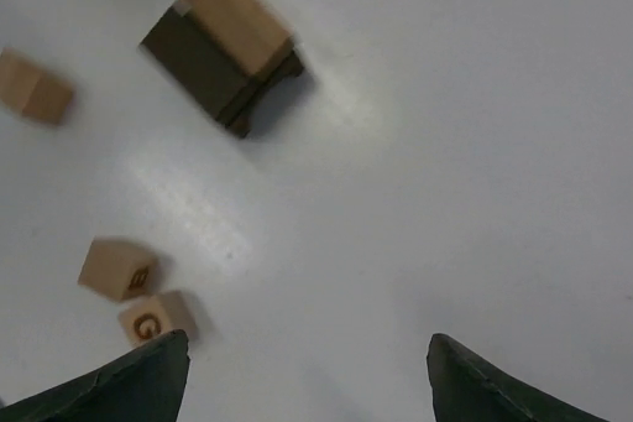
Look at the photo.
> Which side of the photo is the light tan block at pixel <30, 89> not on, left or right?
right
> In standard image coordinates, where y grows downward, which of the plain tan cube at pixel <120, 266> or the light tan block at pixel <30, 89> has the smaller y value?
the light tan block
